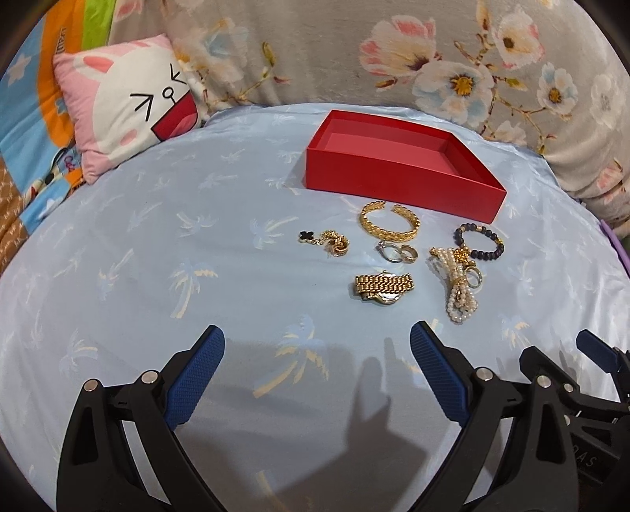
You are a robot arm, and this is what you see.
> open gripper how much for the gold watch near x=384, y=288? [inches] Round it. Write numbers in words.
One inch
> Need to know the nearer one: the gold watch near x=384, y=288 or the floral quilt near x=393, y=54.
The gold watch
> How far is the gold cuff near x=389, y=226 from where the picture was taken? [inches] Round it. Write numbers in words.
Nine inches
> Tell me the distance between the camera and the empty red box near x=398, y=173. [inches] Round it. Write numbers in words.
Nine inches
